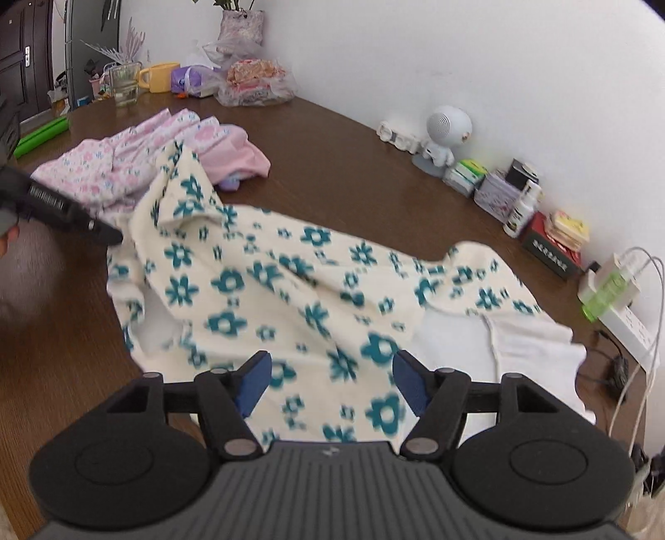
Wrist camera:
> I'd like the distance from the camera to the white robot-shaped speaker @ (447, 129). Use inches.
Relative to the camera, the white robot-shaped speaker @ (447, 129) sits at a depth of 18.0 in.
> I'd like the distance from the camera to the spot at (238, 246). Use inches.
Relative to the camera, the spot at (238, 246) sits at a depth of 10.8 in.
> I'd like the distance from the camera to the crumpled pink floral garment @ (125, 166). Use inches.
Relative to the camera, the crumpled pink floral garment @ (125, 166) sits at a depth of 12.4 in.
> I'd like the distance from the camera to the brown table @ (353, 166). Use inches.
Relative to the camera, the brown table @ (353, 166) sits at a depth of 18.8 in.
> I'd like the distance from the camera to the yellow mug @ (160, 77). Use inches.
Relative to the camera, the yellow mug @ (160, 77) sits at a depth of 24.2 in.
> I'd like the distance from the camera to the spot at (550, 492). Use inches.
Relative to the camera, the spot at (550, 492) sits at a depth of 1.4 in.
